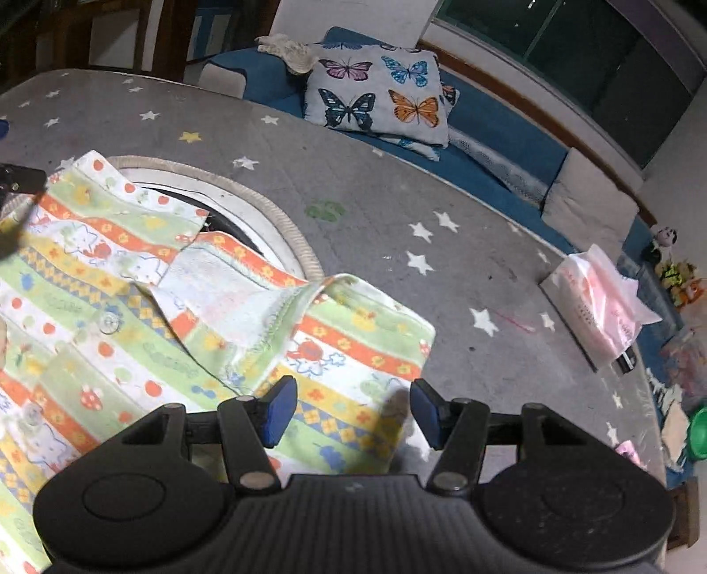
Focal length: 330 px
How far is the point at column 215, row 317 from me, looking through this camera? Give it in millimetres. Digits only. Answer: 174
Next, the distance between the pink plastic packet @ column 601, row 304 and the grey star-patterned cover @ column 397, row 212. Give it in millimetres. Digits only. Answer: 236
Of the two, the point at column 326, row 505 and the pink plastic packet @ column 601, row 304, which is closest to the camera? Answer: point at column 326, row 505
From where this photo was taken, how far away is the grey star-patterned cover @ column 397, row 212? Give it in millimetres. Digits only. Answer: 304
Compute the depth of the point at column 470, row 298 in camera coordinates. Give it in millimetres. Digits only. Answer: 265
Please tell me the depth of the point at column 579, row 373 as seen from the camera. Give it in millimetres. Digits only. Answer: 267
